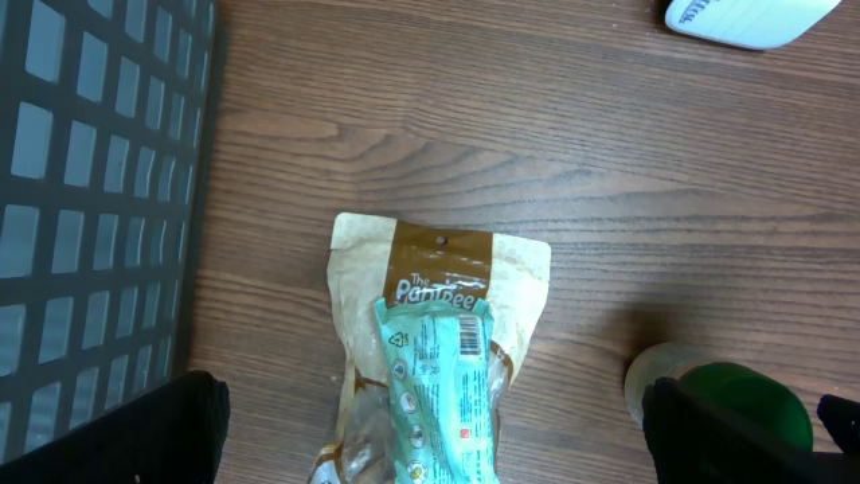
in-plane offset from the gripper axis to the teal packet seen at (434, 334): right: 0.1 inches; down: 3.7 inches
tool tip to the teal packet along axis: 5.7 inches
